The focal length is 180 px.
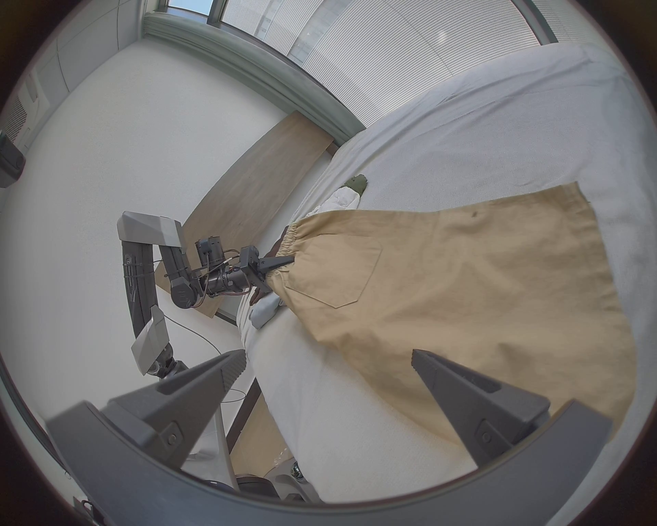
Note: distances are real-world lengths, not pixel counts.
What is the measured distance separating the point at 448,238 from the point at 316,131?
4.656ft

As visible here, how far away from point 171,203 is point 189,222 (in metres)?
0.177

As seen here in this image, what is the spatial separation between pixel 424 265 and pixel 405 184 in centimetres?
24.7

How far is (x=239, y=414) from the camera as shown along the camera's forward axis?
0.935 m

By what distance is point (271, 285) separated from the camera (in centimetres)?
32.0

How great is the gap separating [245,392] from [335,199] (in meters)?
1.302

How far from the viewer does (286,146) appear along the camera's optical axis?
3.476ft

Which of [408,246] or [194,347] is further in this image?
[194,347]

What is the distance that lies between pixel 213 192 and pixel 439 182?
105.4 centimetres

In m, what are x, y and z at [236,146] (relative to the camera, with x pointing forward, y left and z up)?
(0.951, 0.594, 0.759)

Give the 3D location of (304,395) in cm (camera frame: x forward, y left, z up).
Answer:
(24.0, 3.7, -20.7)

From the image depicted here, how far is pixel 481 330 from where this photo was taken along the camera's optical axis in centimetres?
10.5

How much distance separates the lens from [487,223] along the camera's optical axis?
0.153m

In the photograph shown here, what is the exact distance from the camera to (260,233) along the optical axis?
0.967 metres

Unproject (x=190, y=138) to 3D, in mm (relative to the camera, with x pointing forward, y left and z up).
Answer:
(791, 860, 778)

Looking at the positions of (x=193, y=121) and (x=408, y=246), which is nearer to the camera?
(x=408, y=246)

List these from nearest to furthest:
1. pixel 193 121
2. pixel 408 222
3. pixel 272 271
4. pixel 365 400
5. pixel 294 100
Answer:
pixel 365 400 → pixel 408 222 → pixel 272 271 → pixel 193 121 → pixel 294 100

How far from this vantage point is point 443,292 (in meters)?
0.140

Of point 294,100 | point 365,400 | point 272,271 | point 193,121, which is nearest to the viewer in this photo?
point 365,400

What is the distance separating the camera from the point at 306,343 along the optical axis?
1.022 feet

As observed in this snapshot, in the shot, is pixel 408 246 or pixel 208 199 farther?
pixel 208 199

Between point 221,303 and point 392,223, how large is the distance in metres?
0.980

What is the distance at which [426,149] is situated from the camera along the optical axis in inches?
13.49
